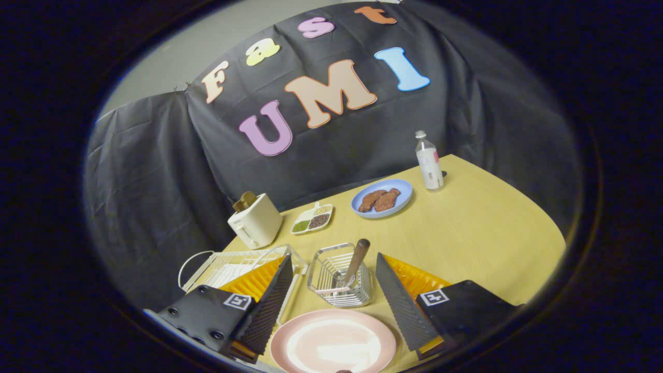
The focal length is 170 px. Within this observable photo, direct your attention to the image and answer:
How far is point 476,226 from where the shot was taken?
25.7 cm

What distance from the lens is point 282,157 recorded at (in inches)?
33.70

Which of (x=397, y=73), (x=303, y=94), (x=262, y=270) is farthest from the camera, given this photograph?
(x=303, y=94)

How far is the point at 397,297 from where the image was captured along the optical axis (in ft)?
0.266

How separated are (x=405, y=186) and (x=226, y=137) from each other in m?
1.004

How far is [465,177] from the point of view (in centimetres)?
43.7

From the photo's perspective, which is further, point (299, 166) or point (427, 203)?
point (299, 166)

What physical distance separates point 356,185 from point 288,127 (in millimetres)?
492

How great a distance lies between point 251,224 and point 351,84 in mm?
789

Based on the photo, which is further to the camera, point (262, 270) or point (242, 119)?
point (242, 119)

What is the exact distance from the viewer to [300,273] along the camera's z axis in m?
0.360

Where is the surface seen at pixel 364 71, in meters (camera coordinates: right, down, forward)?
(0.126, -0.639, 0.577)

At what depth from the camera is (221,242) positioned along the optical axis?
2.631 ft

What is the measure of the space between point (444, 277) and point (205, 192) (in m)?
1.164

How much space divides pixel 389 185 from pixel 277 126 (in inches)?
25.29

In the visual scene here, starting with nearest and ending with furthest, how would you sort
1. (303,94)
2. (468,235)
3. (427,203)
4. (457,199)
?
(468,235) → (457,199) → (427,203) → (303,94)

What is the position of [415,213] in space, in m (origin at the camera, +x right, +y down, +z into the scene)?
(0.205, 0.061, 0.407)

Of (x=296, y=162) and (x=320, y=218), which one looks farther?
(x=296, y=162)

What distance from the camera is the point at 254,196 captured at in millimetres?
647

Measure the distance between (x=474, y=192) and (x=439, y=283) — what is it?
0.425 meters

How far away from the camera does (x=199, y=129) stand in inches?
30.52

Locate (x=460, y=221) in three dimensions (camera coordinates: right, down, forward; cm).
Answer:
(27.1, 7.3, 29.7)

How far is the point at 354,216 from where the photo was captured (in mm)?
530
